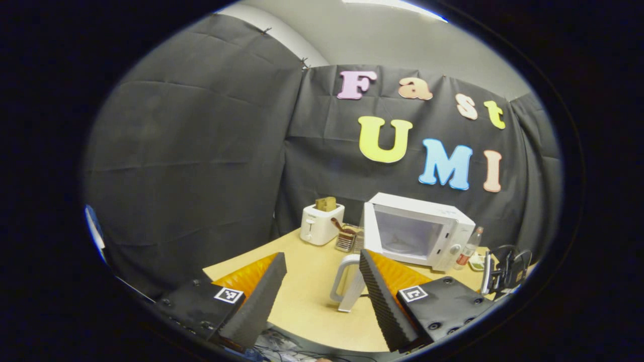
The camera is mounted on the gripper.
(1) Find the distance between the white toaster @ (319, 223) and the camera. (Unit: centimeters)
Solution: It's 66.3 centimeters away.
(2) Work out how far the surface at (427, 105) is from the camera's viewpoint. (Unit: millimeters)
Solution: I'd estimate 837 millimeters.
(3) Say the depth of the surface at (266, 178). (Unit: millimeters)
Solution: I'd estimate 1013 millimeters.
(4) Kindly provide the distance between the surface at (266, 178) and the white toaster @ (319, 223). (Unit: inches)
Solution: The distance is about 21.8 inches.
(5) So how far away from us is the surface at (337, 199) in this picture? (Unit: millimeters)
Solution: It's roughly 1068 millimeters from the lens.
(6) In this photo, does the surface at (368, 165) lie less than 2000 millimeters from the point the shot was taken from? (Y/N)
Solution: Y.
